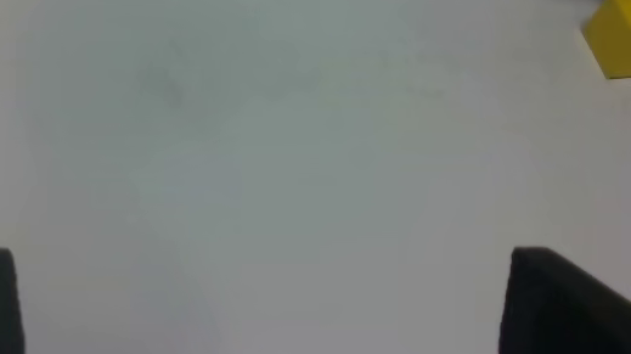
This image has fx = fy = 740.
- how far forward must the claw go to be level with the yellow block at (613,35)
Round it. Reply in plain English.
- 31 cm more.
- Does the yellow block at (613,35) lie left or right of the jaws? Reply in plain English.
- Right, no doubt.
